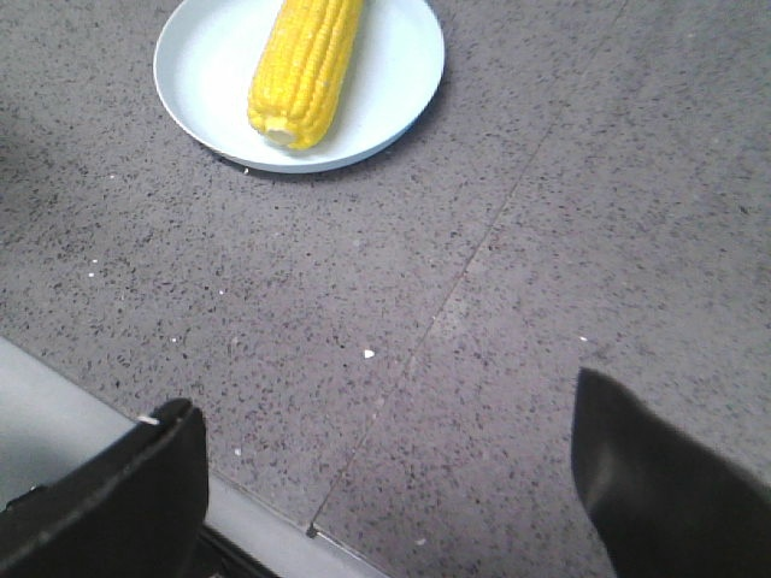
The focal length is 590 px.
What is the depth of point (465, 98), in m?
0.395
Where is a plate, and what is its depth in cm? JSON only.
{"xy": [210, 45], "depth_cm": 40.7}
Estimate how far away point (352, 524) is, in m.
0.272
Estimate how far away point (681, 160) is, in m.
0.371
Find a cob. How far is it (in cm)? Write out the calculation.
Position in the image: (298, 78)
Endpoints: (261, 56), (343, 78)
Apparent size = √((343 - 261)² + (78 - 56)²) = 85 px
Actual size ≈ 5.0 cm
Depth = focal length · actual size / apparent size = 590 · 5.0 / 85 = 34.7 cm
